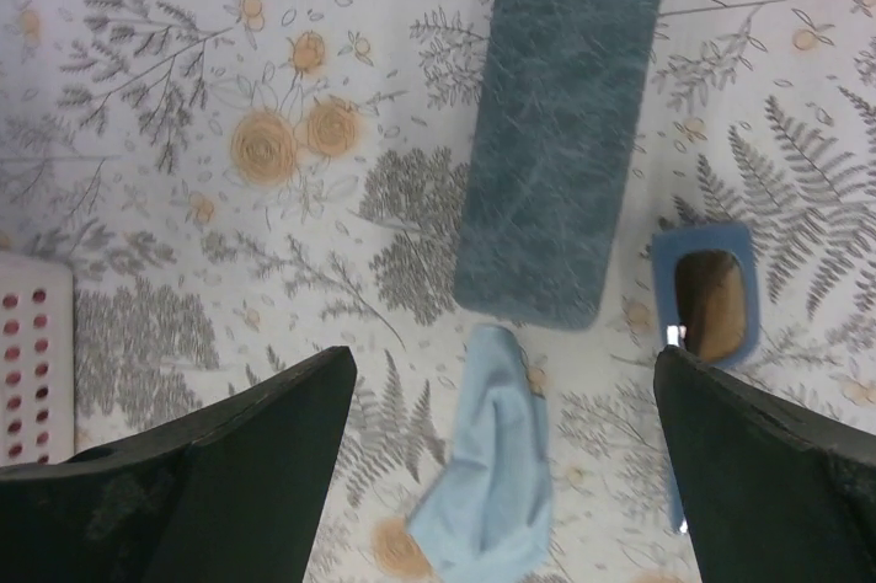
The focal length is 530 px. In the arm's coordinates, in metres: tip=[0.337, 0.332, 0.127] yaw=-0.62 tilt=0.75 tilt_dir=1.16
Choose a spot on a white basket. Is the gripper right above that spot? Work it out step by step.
White basket: at (22, 282)
Going straight down, the gripper lands at: (541, 307)
Error right in the picture ≈ -0.285 m
Error up in the picture ≈ 0.004 m
Picture right, in the arm's axes = (cos(yaw), sin(yaw)) = (cos(-0.62), sin(-0.62)) = (0.814, -0.581)
Picture up, in the arm's axes = (-sin(yaw), cos(yaw)) = (0.581, 0.814)
Move = error right * picture right + error up * picture up = -0.285 * (0.814, -0.581) + 0.004 * (0.581, 0.814) = (-0.230, 0.169) m
New position = tip + move = (0.337, 0.332) + (-0.230, 0.169) = (0.107, 0.501) m
Distance to move = sqrt((-0.230)^2 + 0.169^2) = 0.285 m
Lined up (within 0.02 m)? 0.285 >= 0.02, so no
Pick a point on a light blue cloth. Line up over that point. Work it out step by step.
Light blue cloth: at (479, 520)
Going straight down, the gripper lands at: (541, 307)
Error right in the picture ≈ -0.035 m
Error up in the picture ≈ -0.120 m
Picture right, in the arm's axes = (cos(yaw), sin(yaw)) = (cos(-0.62), sin(-0.62)) = (0.814, -0.581)
Picture up, in the arm's axes = (-sin(yaw), cos(yaw)) = (0.581, 0.814)
Move = error right * picture right + error up * picture up = -0.035 * (0.814, -0.581) + (-0.120) * (0.581, 0.814) = (-0.098, -0.077) m
New position = tip + move = (0.337, 0.332) + (-0.098, -0.077) = (0.239, 0.255) m
Distance to move = sqrt((-0.098)^2 + (-0.077)^2) = 0.125 m
Lined up to begin with (within 0.02 m)? 0.125 >= 0.02, so no
